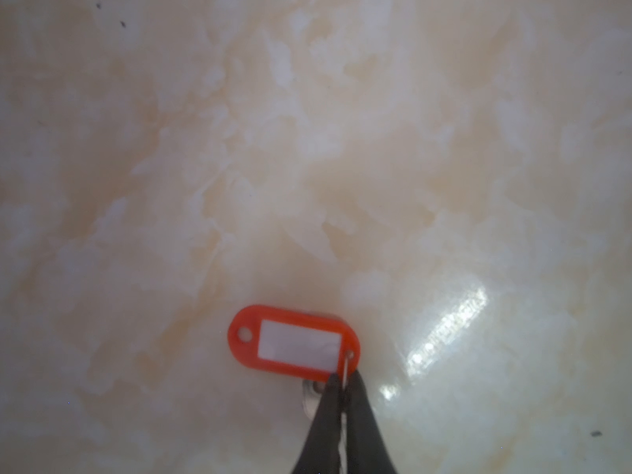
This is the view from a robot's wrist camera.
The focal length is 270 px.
The length of the orange-tagged key at x=282, y=341 is about 5.0 cm.
A gripper closing on the orange-tagged key at x=282, y=341 needs an opening of about 2.2 cm.
Looking through the camera, the orange-tagged key at x=282, y=341 is about 9.8 cm away.
